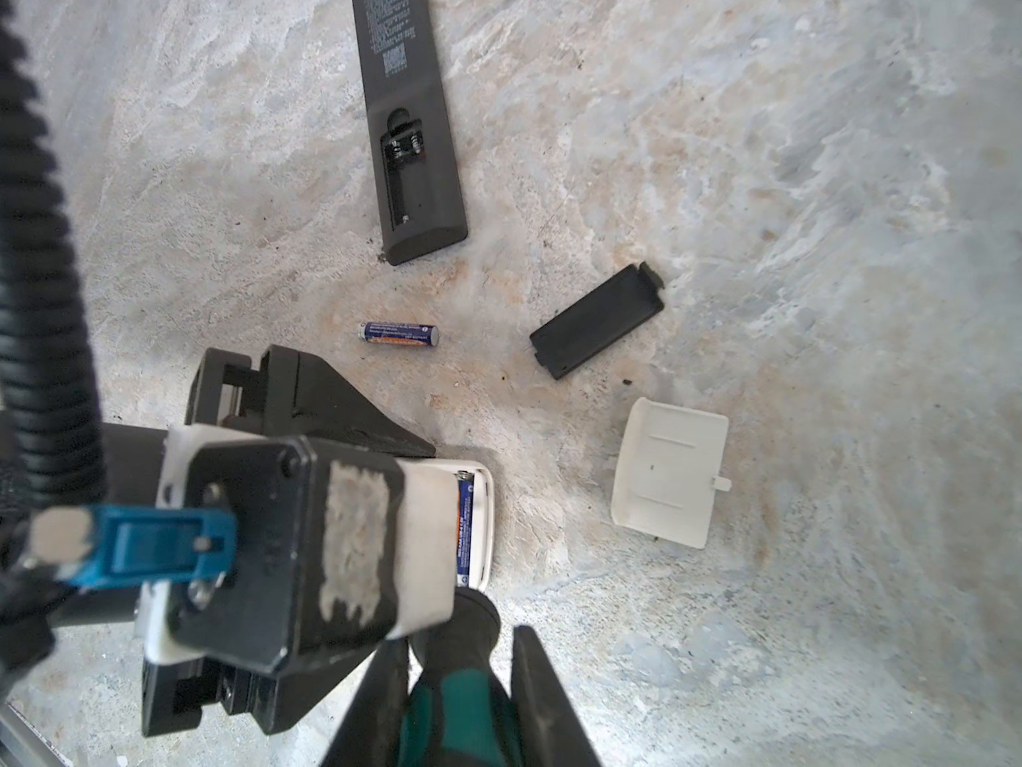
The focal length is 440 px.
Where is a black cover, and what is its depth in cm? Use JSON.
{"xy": [596, 321], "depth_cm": 19.6}
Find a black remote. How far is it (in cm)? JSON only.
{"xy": [413, 133], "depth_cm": 23.2}
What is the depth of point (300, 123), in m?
0.285
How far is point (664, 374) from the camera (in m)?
0.186
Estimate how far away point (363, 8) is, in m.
0.269
